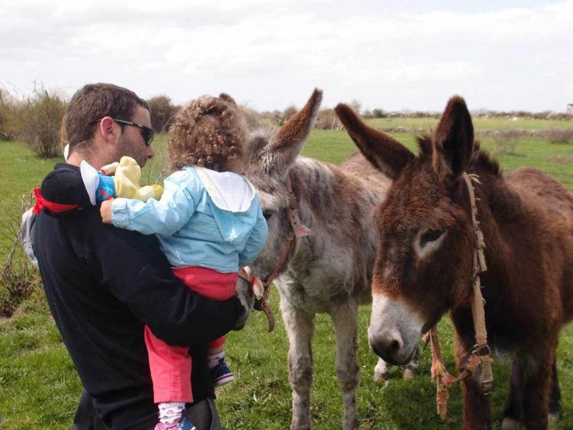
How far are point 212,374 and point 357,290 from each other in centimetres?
163

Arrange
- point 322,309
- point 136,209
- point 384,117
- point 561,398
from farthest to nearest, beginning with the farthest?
point 384,117 > point 561,398 > point 322,309 > point 136,209

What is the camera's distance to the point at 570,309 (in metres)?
3.51

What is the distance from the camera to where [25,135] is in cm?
2142

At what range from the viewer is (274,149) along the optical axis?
3.15m

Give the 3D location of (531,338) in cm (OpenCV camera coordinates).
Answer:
(135, 68, 281)

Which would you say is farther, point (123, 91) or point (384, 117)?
point (384, 117)

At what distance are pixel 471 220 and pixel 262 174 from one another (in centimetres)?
126

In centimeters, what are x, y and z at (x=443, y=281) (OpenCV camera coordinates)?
(74, 31, 240)

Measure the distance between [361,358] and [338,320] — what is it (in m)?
1.88

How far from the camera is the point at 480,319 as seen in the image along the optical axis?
99.0 inches

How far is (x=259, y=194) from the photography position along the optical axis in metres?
2.94

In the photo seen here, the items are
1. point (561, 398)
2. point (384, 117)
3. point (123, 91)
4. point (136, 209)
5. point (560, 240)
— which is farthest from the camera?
point (384, 117)

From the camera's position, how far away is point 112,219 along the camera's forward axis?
181cm

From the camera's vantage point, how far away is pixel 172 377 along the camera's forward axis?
1.90 meters

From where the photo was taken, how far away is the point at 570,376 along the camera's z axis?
4.93 metres

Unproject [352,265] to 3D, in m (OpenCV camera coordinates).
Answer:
(0.47, 0.36, 3.66)

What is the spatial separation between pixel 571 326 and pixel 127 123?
6171mm

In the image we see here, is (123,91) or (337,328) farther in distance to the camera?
(337,328)

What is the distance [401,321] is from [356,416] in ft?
6.53

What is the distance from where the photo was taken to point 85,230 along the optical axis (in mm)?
1849

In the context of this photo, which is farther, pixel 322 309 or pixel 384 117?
pixel 384 117

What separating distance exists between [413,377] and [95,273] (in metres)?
3.92
